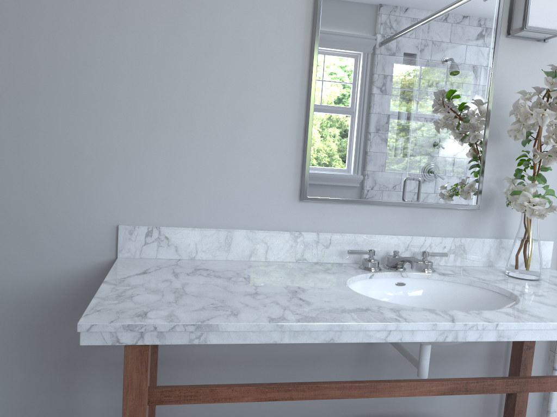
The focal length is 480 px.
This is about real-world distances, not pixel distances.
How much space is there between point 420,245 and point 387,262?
17 cm

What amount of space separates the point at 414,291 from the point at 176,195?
0.89m

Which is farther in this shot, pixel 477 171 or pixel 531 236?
pixel 477 171

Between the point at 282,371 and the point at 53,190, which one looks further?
the point at 282,371

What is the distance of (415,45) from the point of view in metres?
1.70

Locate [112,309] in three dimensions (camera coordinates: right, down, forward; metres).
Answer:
(-0.38, 0.23, 1.10)

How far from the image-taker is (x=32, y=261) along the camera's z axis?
1572 millimetres

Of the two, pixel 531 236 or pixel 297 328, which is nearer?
pixel 297 328

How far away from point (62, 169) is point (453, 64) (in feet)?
4.58

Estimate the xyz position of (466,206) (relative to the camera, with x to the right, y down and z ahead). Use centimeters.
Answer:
(71, -1, 181)

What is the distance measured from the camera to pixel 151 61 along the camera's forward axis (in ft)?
5.14

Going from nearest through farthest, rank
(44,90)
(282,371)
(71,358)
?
(44,90) → (71,358) → (282,371)

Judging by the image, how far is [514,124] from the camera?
1660mm

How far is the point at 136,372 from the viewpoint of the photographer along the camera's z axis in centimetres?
107

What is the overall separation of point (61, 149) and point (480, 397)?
1844mm

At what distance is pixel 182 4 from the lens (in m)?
1.57

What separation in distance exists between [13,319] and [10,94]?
725mm

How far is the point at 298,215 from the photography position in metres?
1.72

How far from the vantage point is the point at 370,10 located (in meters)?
1.66

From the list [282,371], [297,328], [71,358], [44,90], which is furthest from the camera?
[282,371]

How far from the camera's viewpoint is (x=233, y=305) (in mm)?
1185

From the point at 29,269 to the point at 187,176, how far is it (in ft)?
1.95

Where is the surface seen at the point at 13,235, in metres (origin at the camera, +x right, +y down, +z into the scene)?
(-0.85, 0.09, 1.55)
